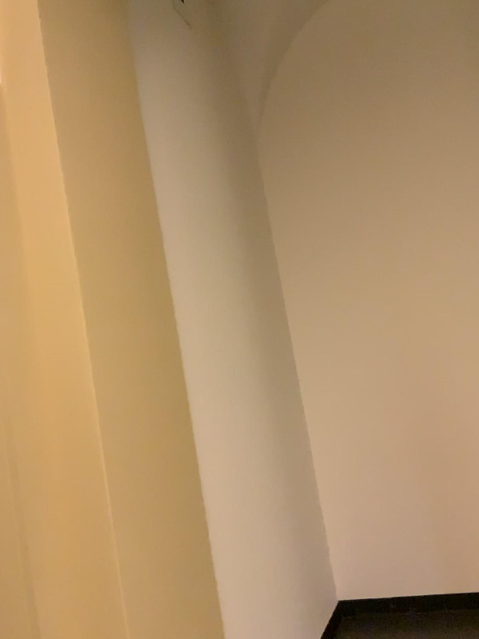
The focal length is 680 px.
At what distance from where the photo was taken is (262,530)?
10.0 feet

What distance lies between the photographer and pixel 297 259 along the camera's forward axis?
411cm

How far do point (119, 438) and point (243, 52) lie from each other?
2923mm

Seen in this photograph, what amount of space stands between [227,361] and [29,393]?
1.48 meters

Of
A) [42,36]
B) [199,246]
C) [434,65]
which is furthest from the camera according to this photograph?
[434,65]

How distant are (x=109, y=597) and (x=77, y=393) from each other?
483 millimetres

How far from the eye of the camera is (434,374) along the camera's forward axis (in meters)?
3.87

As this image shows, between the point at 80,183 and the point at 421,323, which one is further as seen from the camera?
the point at 421,323

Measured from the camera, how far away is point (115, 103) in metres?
2.08

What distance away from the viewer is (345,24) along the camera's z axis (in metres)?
4.06

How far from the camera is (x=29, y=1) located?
1.75 meters

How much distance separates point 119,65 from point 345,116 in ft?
7.26

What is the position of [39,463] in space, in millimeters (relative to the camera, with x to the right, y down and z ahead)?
(-465, 335, 1616)

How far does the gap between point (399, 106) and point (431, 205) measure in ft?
2.04

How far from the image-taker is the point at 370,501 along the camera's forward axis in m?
3.97

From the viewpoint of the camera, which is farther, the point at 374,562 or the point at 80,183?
the point at 374,562

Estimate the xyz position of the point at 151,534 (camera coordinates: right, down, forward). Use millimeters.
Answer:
(-227, 550, 1784)

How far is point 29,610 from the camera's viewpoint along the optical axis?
1.55m

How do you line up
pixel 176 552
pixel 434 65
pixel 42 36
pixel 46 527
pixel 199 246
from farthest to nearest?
pixel 434 65
pixel 199 246
pixel 176 552
pixel 42 36
pixel 46 527

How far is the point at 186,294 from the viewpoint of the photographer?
2.65 m

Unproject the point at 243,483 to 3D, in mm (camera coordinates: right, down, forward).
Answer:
(18, 689, 2915)

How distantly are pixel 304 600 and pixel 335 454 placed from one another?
878 mm

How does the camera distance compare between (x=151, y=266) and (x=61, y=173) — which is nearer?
(x=61, y=173)
